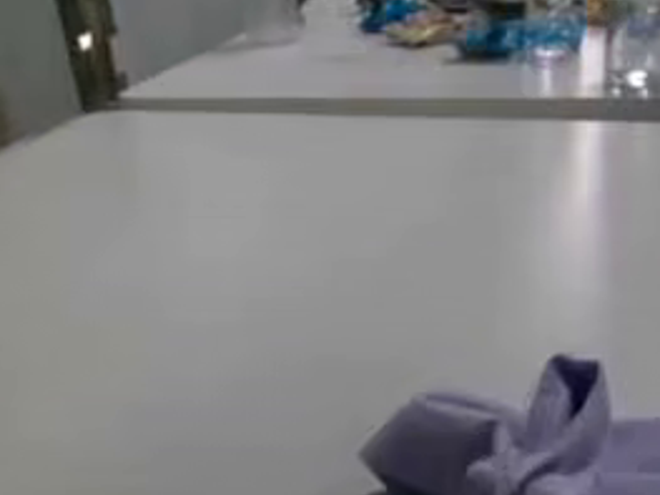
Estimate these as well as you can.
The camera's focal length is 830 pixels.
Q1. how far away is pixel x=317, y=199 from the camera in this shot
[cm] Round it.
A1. Looks like 49 centimeters.

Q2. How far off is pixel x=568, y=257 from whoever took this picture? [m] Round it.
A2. I'd estimate 0.39 meters.

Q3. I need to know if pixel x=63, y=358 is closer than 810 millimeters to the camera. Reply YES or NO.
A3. YES

